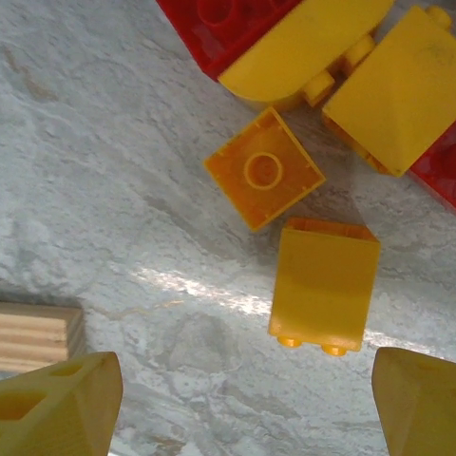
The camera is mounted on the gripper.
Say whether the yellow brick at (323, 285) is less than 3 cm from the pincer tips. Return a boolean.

False

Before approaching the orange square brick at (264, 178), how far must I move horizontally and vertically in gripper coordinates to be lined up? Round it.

You'd move 1 cm right and 3 cm up.

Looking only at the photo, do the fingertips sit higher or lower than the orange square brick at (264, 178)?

The fingertips are lower in the photo.

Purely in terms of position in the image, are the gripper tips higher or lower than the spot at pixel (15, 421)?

In the image, the gripper tips appear higher than the spot at pixel (15, 421).

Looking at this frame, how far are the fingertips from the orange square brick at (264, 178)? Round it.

Around 7 cm, I'd say.

